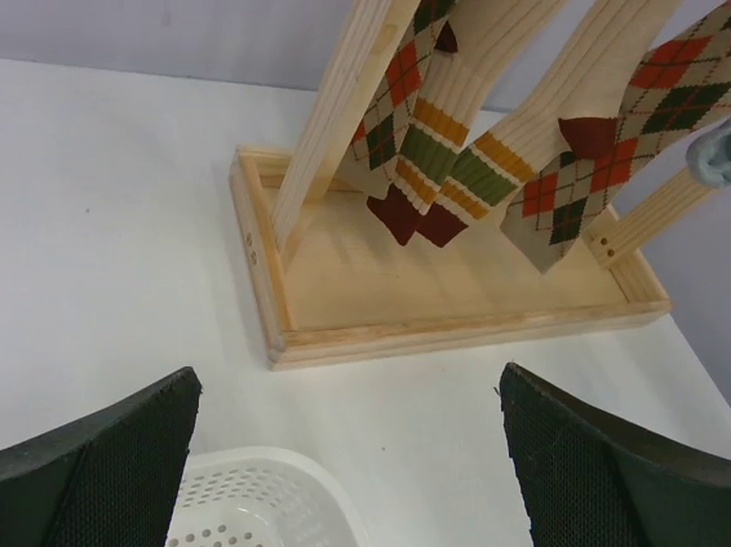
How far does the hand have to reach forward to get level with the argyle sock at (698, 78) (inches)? Around 10.9 in
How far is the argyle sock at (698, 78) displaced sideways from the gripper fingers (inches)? Right: 9.9 in
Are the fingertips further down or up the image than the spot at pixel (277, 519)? Up
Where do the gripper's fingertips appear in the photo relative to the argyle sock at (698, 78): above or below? Below
